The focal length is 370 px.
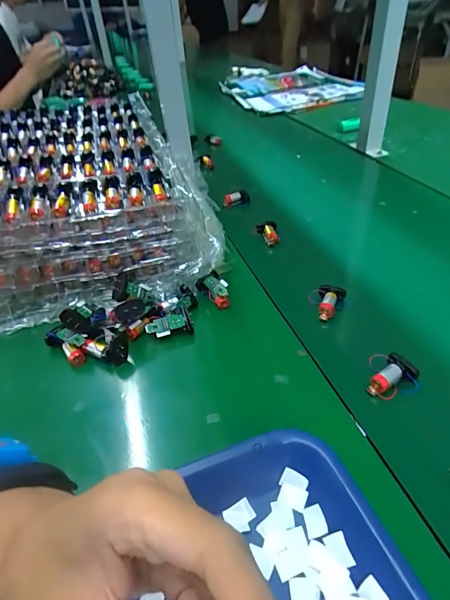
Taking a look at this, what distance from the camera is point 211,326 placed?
609 millimetres

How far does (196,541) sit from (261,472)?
0.188 m

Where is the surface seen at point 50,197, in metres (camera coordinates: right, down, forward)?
(-0.207, -0.122, 0.443)

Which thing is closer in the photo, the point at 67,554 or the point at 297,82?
the point at 67,554

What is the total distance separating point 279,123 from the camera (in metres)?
1.152

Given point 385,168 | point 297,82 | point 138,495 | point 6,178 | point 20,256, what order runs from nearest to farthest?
point 138,495 → point 20,256 → point 6,178 → point 385,168 → point 297,82

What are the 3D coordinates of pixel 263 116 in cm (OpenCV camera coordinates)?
(11.8, -56.3, 114.5)

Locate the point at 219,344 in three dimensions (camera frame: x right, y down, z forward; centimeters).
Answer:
(-0.9, 7.6, 63.2)

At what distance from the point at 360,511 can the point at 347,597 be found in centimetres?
4.9

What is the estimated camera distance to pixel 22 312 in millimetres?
461

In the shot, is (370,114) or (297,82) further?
(297,82)

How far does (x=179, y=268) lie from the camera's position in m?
0.454

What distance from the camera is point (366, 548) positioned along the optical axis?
0.241m

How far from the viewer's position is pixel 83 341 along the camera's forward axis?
0.406 m

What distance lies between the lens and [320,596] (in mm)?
238

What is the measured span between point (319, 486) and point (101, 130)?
0.649m

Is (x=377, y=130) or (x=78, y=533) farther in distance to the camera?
(x=377, y=130)

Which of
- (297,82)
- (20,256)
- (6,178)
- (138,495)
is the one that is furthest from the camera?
(297,82)

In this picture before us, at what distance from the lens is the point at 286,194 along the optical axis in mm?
759

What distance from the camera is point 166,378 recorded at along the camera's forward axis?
65.0 cm

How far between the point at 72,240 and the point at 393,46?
73.4 centimetres

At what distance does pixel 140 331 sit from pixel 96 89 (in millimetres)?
1560

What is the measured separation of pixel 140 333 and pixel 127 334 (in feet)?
0.050
